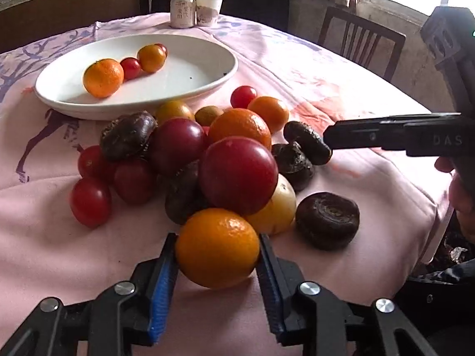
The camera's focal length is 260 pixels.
In reality, the orange at 216,244 is 3 cm wide.
Comparing the white plate with the dark wrinkled fruit at 327,218, the nearer to the camera is the dark wrinkled fruit.
The camera sees the orange at 216,244 at a depth of 10 cm.
